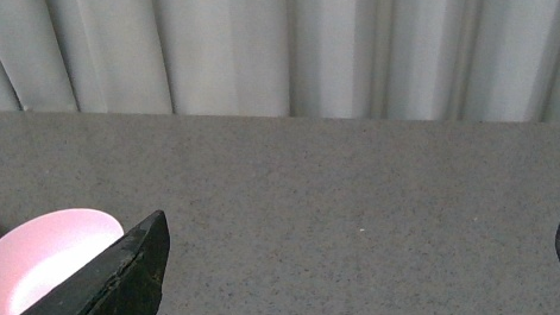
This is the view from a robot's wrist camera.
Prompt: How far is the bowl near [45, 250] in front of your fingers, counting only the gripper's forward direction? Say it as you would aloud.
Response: twenty-five centimetres

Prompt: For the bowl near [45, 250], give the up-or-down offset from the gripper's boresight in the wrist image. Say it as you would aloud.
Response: twenty-seven centimetres down

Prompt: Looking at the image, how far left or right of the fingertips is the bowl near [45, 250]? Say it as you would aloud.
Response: twenty-seven centimetres to the left

